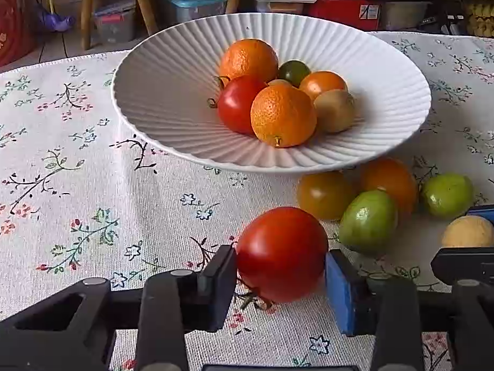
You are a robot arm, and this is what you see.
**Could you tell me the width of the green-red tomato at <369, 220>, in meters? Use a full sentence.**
A gripper closing on the green-red tomato at <369, 220> needs an opening of about 0.026 meters.

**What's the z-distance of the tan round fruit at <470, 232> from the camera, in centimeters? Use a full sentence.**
The depth of the tan round fruit at <470, 232> is 15.6 centimeters.

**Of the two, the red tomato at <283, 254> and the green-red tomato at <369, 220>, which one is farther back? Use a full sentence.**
Out of the red tomato at <283, 254> and the green-red tomato at <369, 220>, the one further from the camera is the green-red tomato.

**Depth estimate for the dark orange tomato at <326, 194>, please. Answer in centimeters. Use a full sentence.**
The dark orange tomato at <326, 194> has a depth from the camera of 20.0 centimeters.

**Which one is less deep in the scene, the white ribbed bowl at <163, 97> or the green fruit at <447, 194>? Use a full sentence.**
Between the green fruit at <447, 194> and the white ribbed bowl at <163, 97>, the nearer to the camera turns out to be the green fruit.

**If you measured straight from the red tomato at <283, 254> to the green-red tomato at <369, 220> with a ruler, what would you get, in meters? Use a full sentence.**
A string stretched from the red tomato at <283, 254> to the green-red tomato at <369, 220> would measure 0.055 meters.

